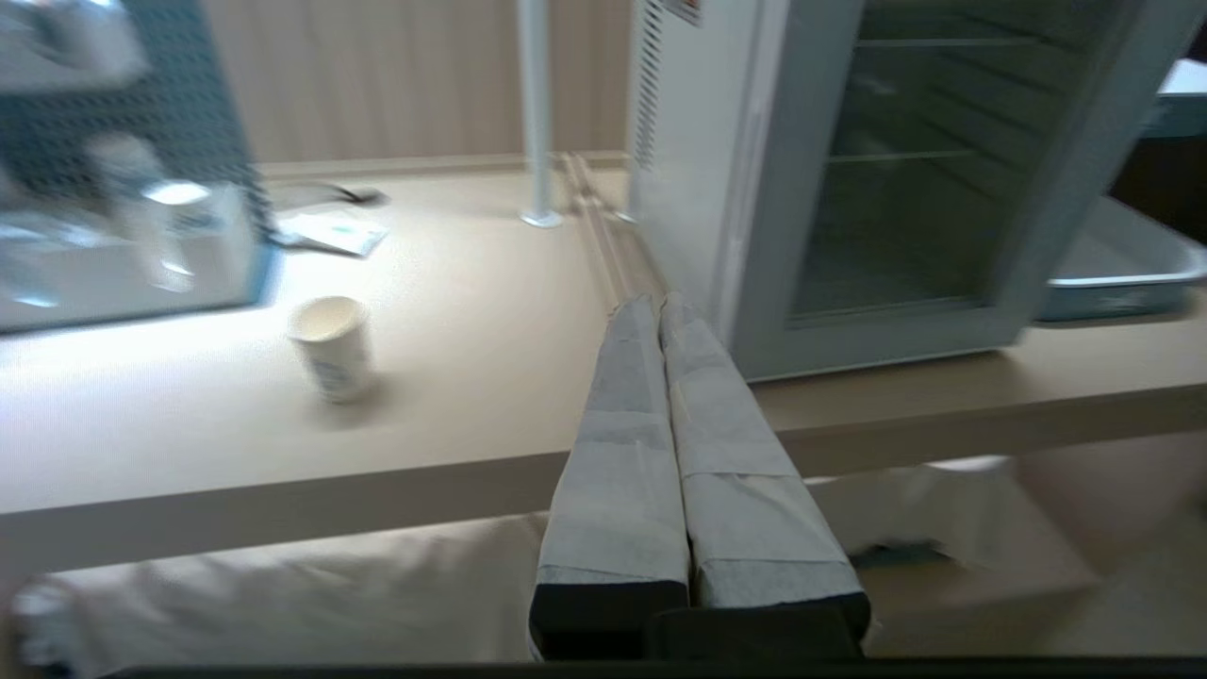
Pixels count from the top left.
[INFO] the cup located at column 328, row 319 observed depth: 59.5 centimetres.
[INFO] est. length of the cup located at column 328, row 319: 10.6 centimetres.
